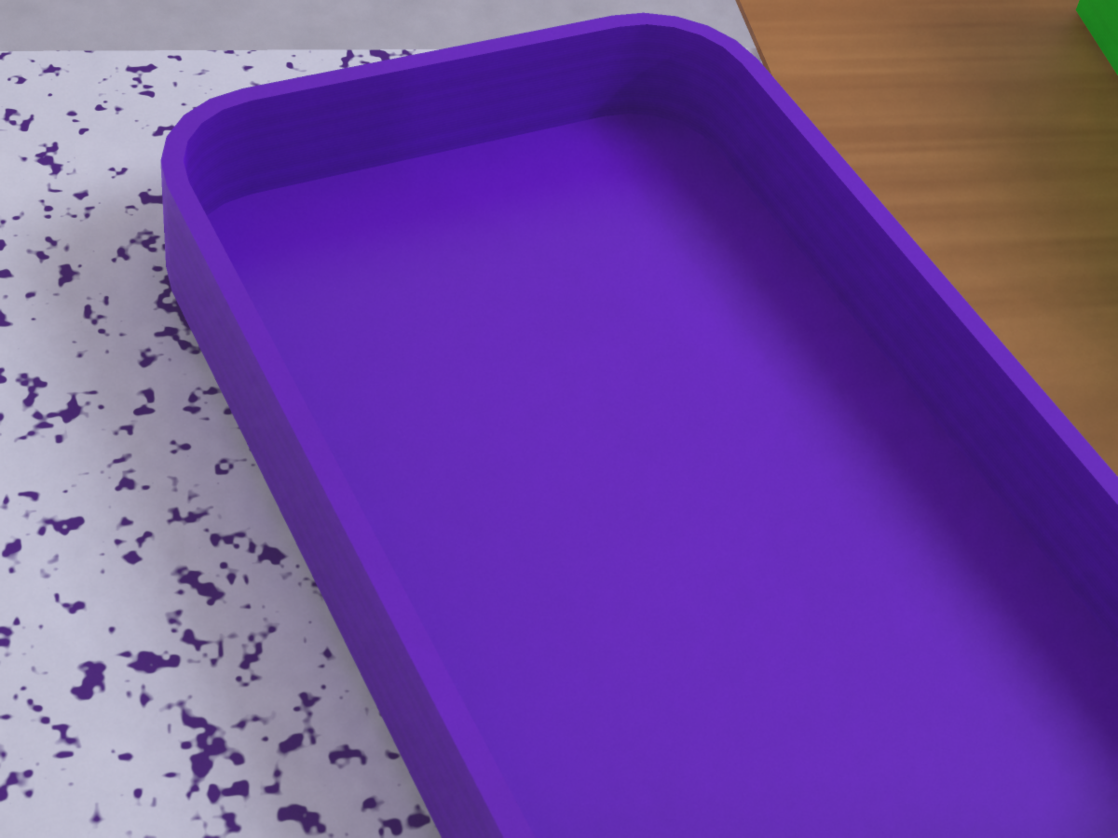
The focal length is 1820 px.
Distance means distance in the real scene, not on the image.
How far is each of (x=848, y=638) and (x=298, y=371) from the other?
0.360ft

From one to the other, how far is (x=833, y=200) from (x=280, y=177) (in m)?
0.11

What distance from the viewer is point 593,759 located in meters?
0.29

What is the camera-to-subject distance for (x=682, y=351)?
349mm

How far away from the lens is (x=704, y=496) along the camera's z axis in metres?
0.33

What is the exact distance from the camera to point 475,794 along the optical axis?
0.836 feet

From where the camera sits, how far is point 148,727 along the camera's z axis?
0.29 metres

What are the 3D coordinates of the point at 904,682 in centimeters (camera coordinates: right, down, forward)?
(5.7, 4.4, 30.3)

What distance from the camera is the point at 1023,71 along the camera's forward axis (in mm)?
431

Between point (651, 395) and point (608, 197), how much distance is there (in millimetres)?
56

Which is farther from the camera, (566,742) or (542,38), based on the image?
(542,38)

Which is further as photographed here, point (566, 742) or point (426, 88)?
point (426, 88)

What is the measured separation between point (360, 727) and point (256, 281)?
3.87 inches

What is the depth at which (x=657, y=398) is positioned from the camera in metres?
0.34

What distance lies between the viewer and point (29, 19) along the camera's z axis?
139.4 cm

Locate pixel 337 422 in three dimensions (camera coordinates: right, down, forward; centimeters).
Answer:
(-4.0, 0.1, 32.6)

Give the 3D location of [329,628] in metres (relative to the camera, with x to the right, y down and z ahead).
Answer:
(-0.038, 0.035, 0.302)

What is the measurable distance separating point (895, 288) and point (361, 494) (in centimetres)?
10.9

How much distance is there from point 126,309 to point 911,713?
16.3cm

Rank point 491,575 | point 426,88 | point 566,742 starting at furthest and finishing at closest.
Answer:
point 426,88, point 491,575, point 566,742

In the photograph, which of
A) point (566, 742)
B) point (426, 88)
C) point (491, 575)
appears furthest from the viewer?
point (426, 88)

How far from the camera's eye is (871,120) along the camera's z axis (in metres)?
0.41
